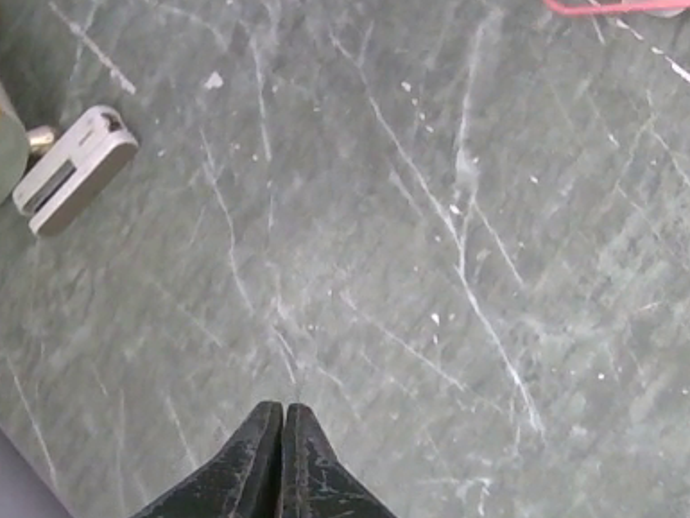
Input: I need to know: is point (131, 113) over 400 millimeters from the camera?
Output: yes
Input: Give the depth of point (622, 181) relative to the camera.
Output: roughly 408 millimeters
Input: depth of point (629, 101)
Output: roughly 408 millimeters
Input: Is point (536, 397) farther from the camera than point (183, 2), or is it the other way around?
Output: point (183, 2)
